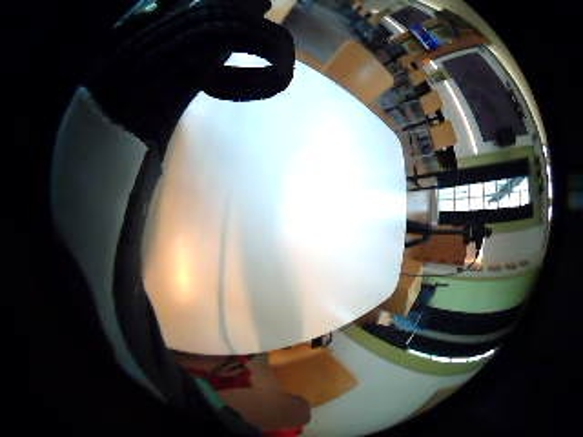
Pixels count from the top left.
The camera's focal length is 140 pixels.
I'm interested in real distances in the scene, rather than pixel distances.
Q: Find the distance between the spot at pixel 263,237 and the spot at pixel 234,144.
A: ~17.8 cm
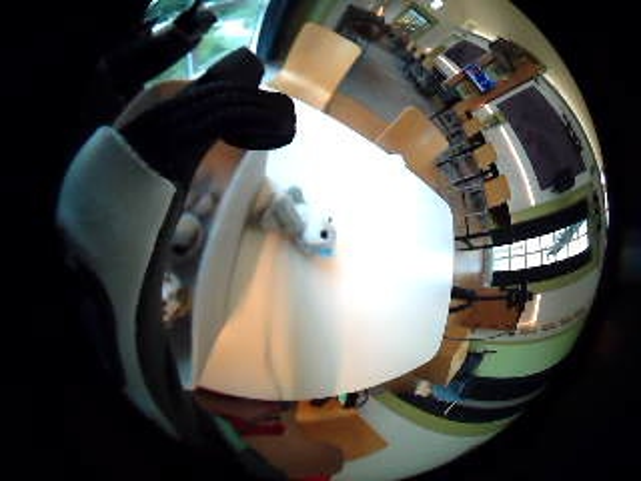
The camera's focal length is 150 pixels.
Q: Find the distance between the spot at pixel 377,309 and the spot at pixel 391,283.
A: ~8.6 cm
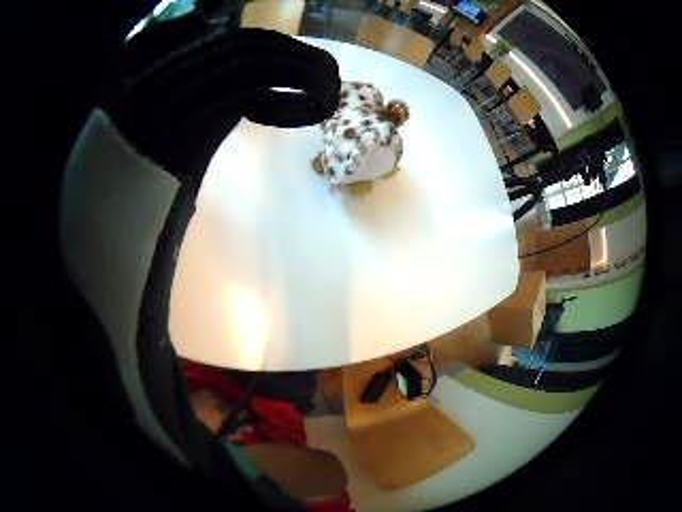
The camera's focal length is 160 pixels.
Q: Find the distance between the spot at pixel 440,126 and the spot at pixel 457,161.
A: ~10.4 cm
